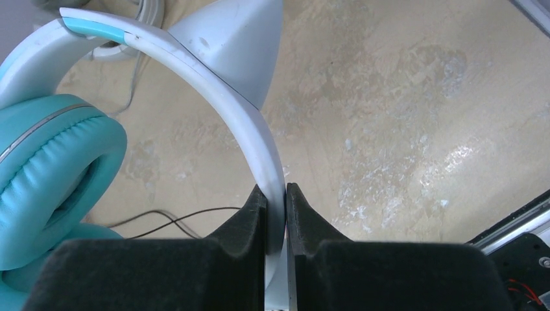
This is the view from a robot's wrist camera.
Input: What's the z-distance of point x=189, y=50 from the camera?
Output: About 10.7 cm.
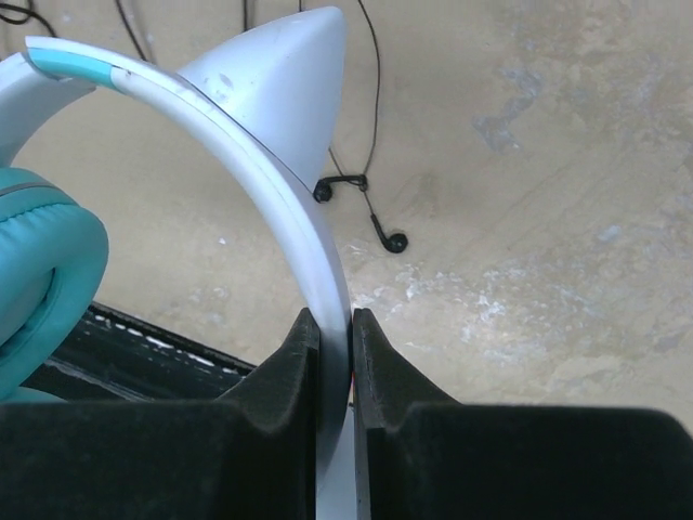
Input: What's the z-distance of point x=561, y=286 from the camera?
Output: About 35.7 cm.
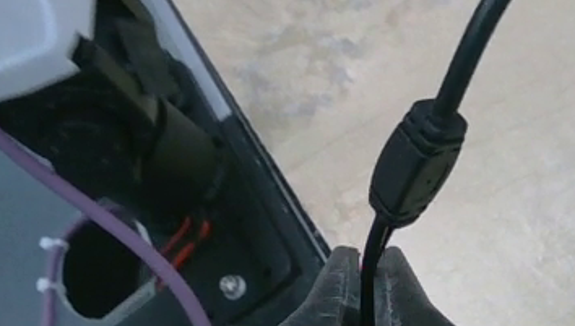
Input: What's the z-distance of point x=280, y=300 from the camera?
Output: About 37.5 cm.
